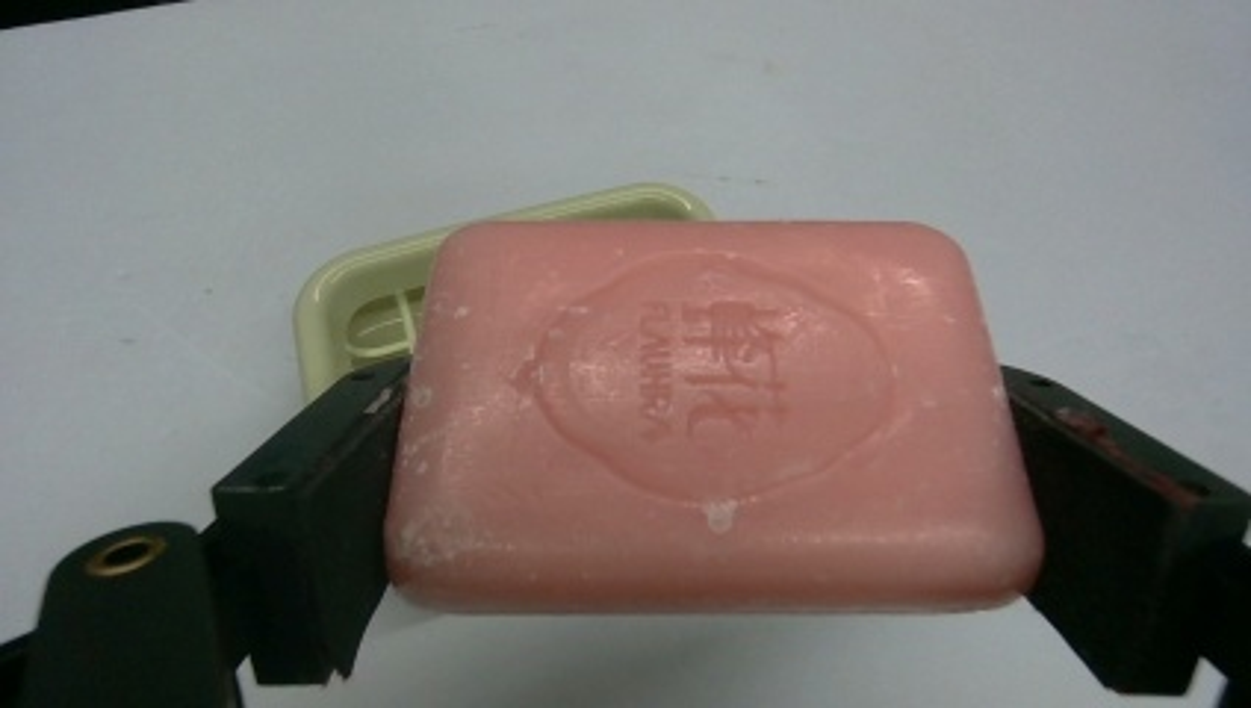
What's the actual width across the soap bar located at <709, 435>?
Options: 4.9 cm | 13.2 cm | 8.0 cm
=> 4.9 cm
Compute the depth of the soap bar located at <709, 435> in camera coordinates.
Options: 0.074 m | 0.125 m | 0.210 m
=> 0.074 m
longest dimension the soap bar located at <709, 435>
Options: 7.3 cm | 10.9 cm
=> 7.3 cm
